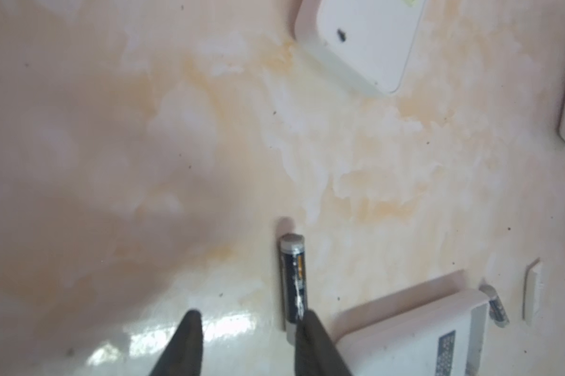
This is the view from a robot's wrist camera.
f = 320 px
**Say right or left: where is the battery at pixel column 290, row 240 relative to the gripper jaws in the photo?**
right

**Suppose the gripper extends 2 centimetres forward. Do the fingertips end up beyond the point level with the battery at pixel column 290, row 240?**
no

